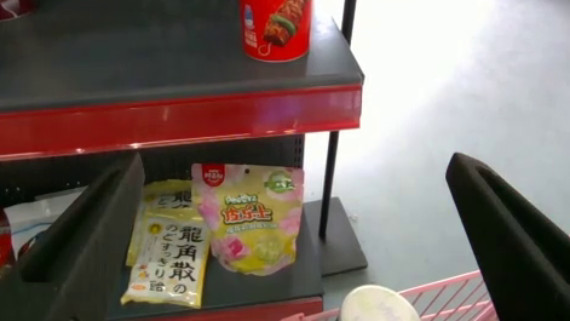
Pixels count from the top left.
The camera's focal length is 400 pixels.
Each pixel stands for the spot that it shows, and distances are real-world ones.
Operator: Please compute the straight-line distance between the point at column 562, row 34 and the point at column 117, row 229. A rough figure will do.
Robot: roughly 122 inches
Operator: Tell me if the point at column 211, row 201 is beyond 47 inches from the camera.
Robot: no
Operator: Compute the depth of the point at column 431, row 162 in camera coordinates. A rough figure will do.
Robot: roughly 68 inches
